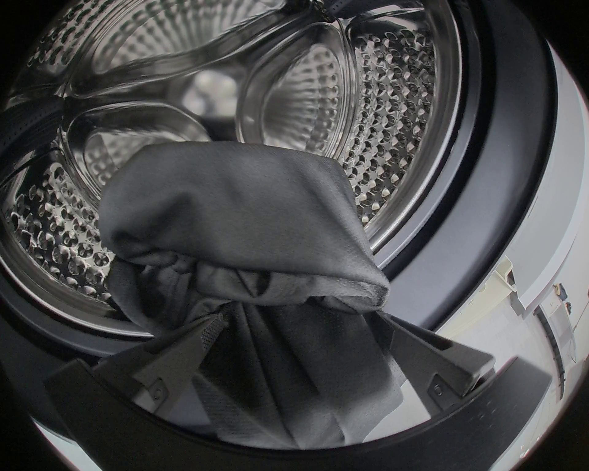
More than 4 in between the camera and the surface at (173, 131)? yes
How far into the scene is the surface at (219, 130), counting from the camera? about 7.0 in
Which is farther out, the surface at (400, 207) or the surface at (302, 115)? the surface at (302, 115)
